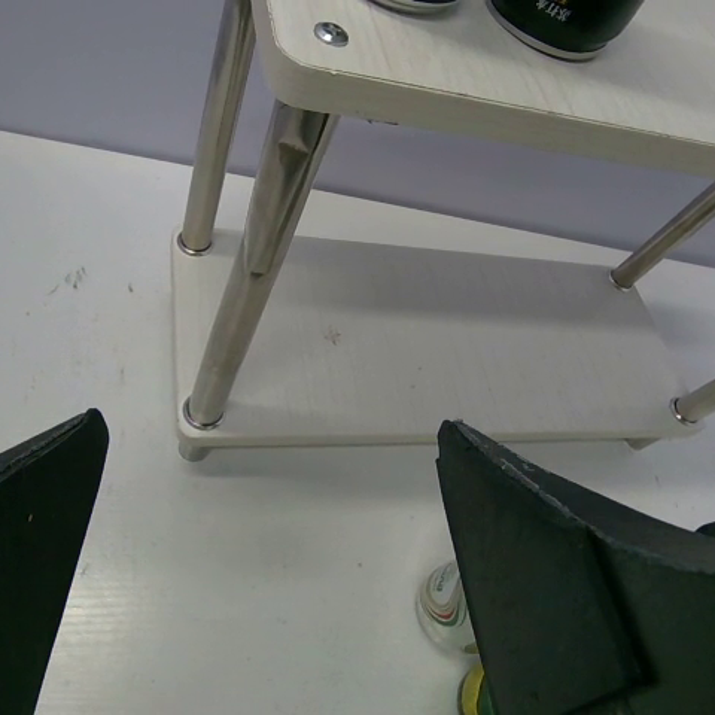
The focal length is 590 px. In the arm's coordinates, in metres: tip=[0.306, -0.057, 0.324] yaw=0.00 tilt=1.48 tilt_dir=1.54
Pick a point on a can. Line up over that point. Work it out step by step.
Can: at (571, 30)
Where the gripper would land: (158, 628)
Offset right in the picture ≈ 0.098 m
Offset up in the picture ≈ 0.157 m
Picture right, in the arm's axes = (cos(yaw), sin(yaw)) = (cos(0.00), sin(0.00)) = (1.000, 0.000)
Picture up, in the arm's axes = (-sin(yaw), cos(yaw)) = (0.000, 1.000)
Move = offset right × picture right + offset up × picture up = 0.098 × (1.000, 0.000) + 0.157 × (0.000, 1.000) = (0.098, 0.157) m
New position = tip + move = (0.306, -0.057) + (0.098, 0.157) = (0.404, 0.100) m
Length of the move = √(0.098² + 0.157²) = 0.185 m
Already lined up (within 0.02 m)? 0.185 ≥ 0.02, so no
